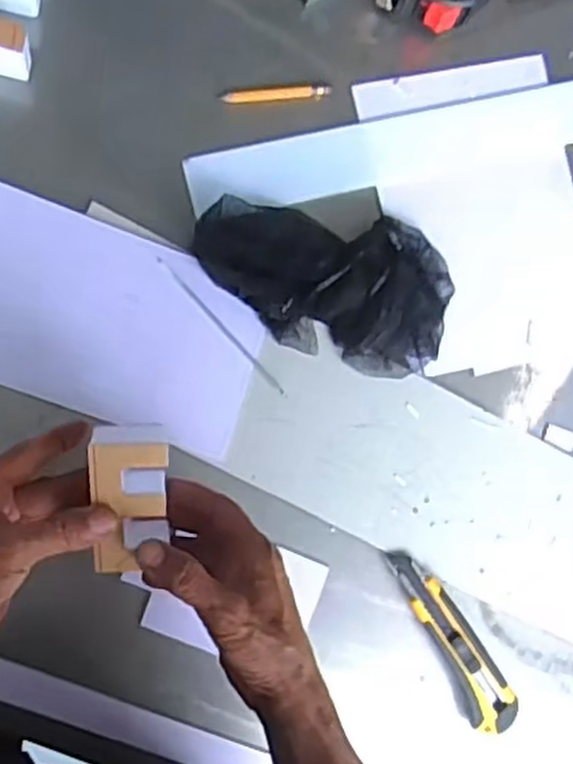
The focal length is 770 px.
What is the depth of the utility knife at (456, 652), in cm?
62.2
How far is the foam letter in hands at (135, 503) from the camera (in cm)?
48.4
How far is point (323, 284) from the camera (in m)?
0.56
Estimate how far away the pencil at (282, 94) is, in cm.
61.0
